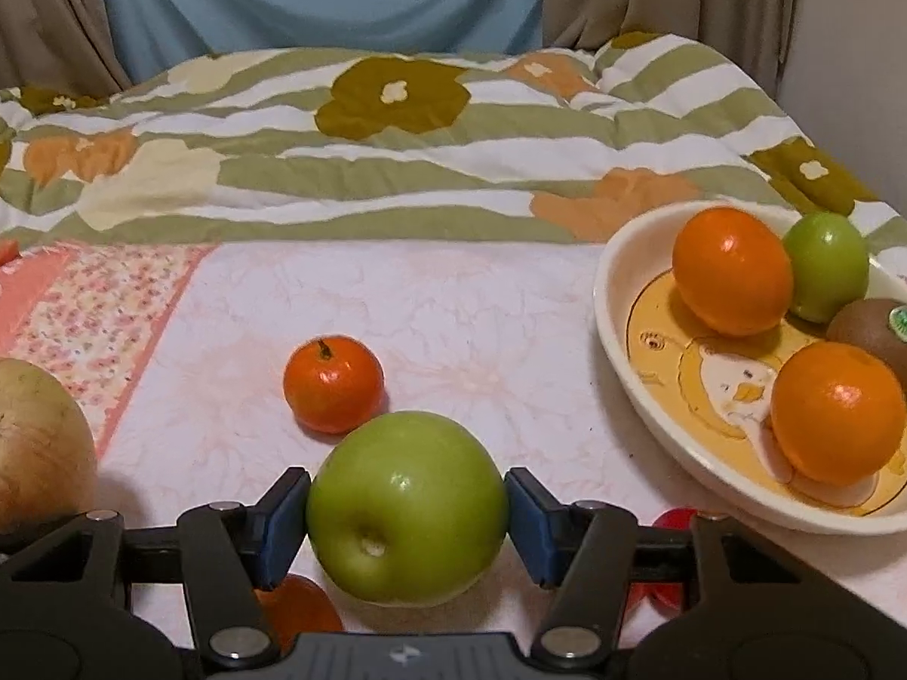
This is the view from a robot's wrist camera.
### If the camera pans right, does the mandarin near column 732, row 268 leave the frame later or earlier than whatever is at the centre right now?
later

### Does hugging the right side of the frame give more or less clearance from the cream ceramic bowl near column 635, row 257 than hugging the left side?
less

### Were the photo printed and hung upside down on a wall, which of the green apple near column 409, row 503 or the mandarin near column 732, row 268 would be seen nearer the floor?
the mandarin

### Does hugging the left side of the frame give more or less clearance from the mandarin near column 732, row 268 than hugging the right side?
more

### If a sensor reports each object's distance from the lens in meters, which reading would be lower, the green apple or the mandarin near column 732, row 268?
the green apple

